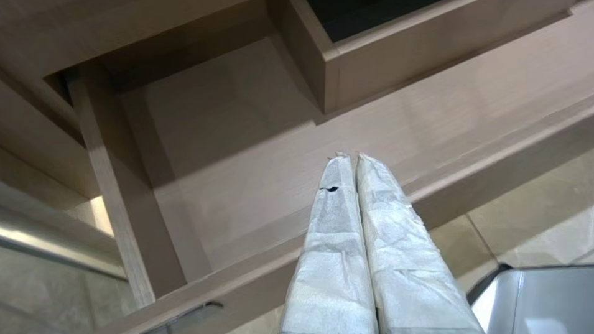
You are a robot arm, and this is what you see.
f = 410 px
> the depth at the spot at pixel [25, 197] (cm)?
about 44.3 cm
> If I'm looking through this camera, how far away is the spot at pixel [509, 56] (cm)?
about 58.9 cm
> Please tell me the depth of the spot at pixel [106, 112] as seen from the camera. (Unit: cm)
about 47.7 cm
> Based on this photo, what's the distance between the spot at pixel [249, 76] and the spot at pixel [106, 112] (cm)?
about 20.1 cm
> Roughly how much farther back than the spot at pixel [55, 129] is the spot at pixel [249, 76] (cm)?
about 14.3 cm
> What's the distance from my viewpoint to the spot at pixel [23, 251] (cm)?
about 45.2 cm
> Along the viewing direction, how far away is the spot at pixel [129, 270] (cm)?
about 37.0 cm
